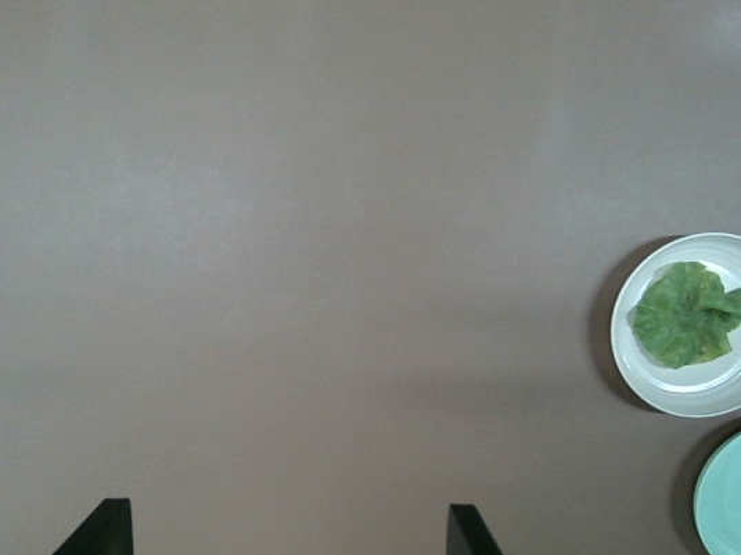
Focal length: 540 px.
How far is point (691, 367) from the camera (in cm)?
58.7
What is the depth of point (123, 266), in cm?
59.0
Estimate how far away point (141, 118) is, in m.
0.569
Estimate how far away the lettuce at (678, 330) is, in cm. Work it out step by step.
True size ≈ 10.8 cm
Edges: (652, 359), (722, 283)
Size in pixels = √((722 - 652)² + (359 - 283)²) = 103 px
Depth = focal length × true size / size in pixels = 540 × 10.8 / 103 = 56.6 cm
